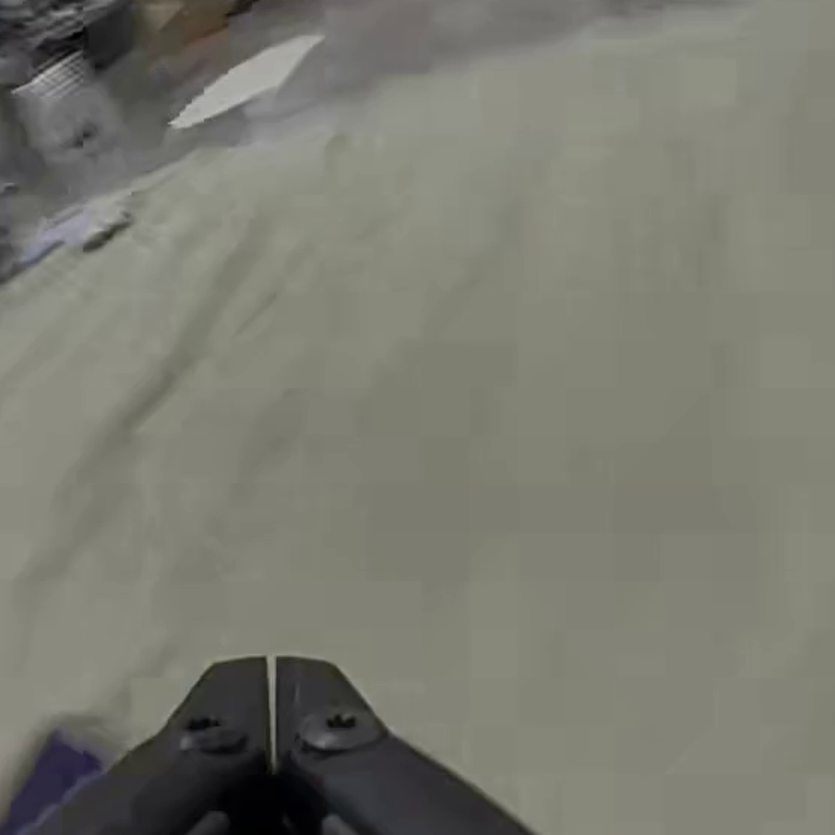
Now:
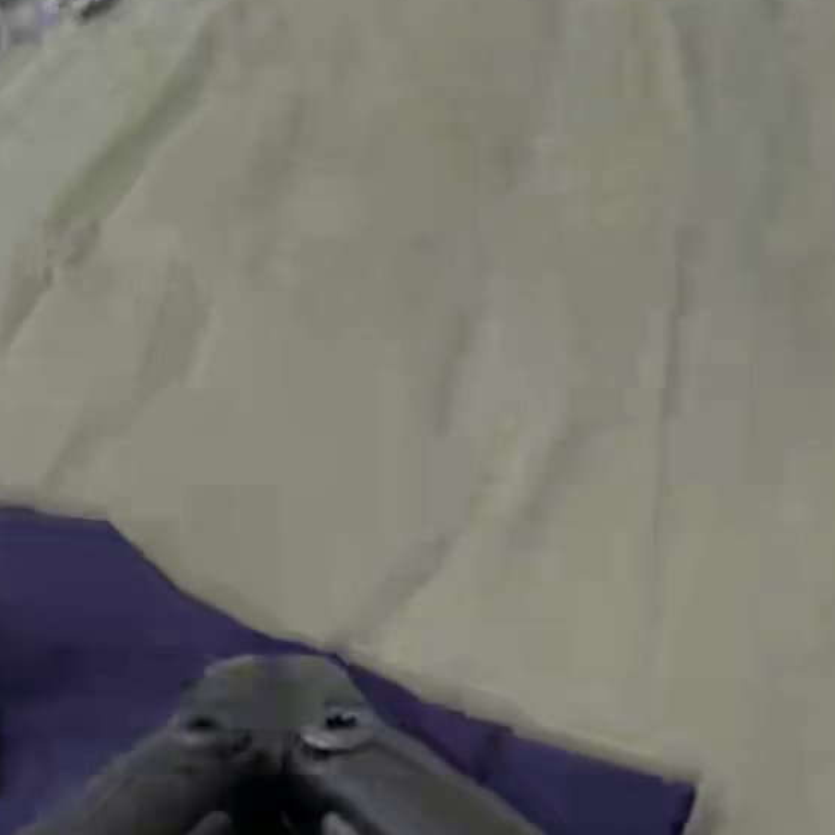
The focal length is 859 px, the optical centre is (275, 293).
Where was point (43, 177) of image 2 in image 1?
[66, 418]
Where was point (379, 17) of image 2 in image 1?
[366, 258]
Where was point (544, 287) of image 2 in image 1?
[515, 530]
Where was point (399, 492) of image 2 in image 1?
[398, 719]
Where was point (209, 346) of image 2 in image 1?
[230, 591]
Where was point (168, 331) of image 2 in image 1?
[193, 576]
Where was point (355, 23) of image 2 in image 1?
[345, 264]
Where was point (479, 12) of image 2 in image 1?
[456, 252]
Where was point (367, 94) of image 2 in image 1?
[358, 341]
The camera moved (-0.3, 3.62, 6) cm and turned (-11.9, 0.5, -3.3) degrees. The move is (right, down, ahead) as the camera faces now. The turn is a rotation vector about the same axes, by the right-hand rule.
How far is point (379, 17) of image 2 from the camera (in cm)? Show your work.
Match in image 1: (366, 258)
Lens distortion: too large to triangulate
Depth by eye: about 59.0 cm
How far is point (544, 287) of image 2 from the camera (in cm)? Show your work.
Match in image 1: (515, 530)
Lens distortion: too large to triangulate
Depth by eye: about 31.6 cm
